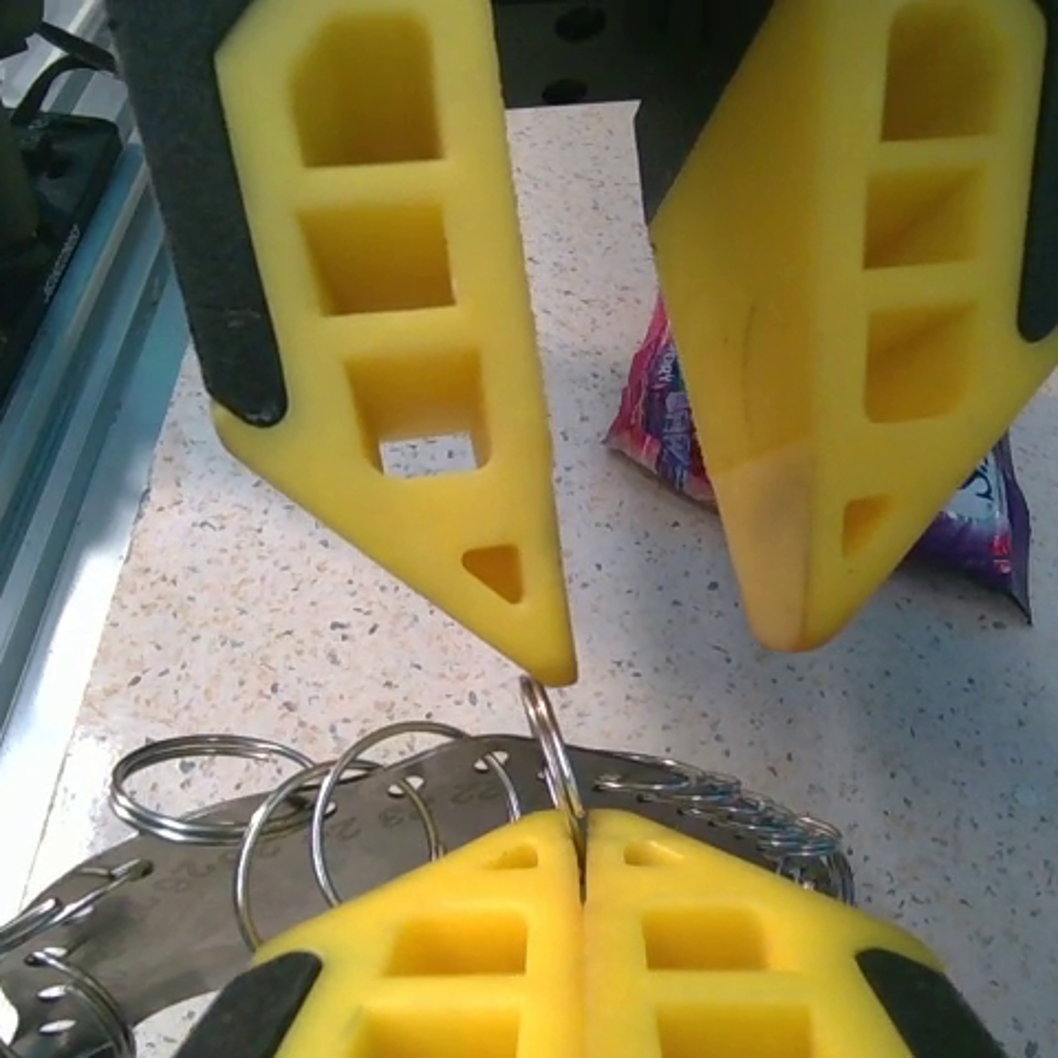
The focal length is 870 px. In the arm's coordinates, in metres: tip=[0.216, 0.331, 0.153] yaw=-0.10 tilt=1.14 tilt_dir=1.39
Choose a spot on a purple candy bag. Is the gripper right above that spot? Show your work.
Purple candy bag: pixel (977, 538)
Where the gripper would land: (474, 1055)
Error right in the picture ≈ 0.161 m
Error up in the picture ≈ 0.155 m
Picture right, in the arm's axes = (cos(yaw), sin(yaw)) = (cos(-0.10), sin(-0.10)) = (0.995, -0.100)
Picture up, in the arm's axes = (-sin(yaw), cos(yaw)) = (0.100, 0.995)
Move = error right * picture right + error up * picture up = 0.161 * (0.995, -0.100) + 0.155 * (0.100, 0.995) = (0.176, 0.138) m
New position = tip + move = (0.216, 0.331) + (0.176, 0.138) = (0.392, 0.469) m
Length of the move = sqrt(0.176^2 + 0.138^2) = 0.224 m
Lined up (within 0.02 m)? 0.224 >= 0.02, so no
